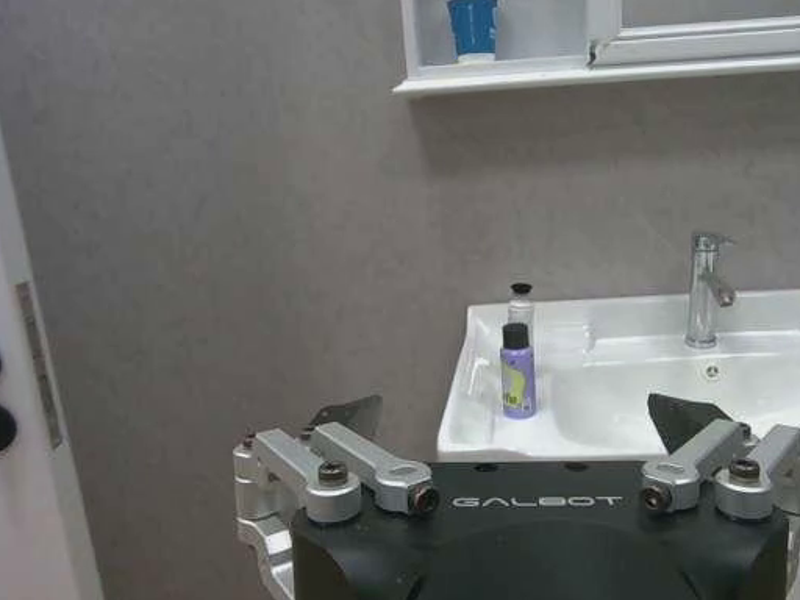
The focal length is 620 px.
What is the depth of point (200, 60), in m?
1.050
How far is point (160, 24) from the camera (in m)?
1.042
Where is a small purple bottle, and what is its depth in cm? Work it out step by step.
Position in the image: (516, 353)
Endpoints: (515, 322), (520, 417)
Size in pixels = sqrt((520 - 515)^2 + (417 - 322)^2) = 95 px
Physical size: about 12.8 cm
Depth = focal length * physical size / size in pixels = 620 * 12.8 / 95 = 83.5 cm
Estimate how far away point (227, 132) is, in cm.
107.4
